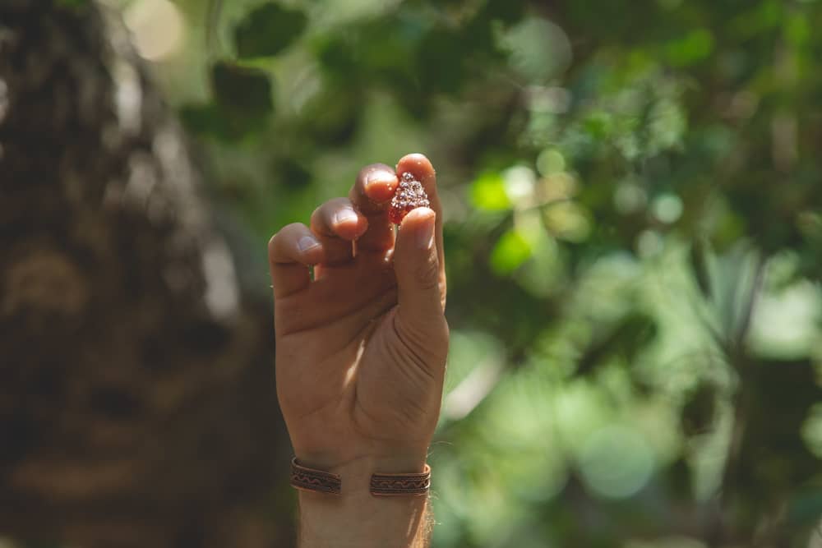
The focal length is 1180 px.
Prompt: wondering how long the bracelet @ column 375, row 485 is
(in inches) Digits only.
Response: 2.7

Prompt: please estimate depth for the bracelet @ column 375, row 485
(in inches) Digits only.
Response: 22.7

